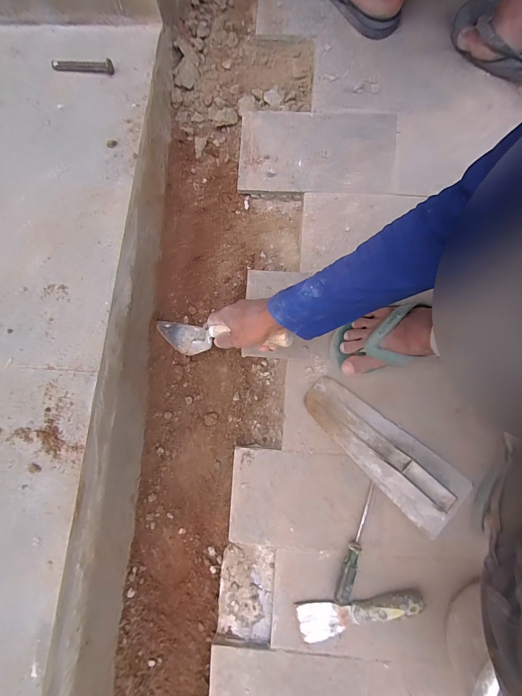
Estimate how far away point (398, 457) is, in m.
0.49
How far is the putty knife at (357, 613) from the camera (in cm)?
49.6
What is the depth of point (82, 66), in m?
0.52
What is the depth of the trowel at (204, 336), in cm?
51.8
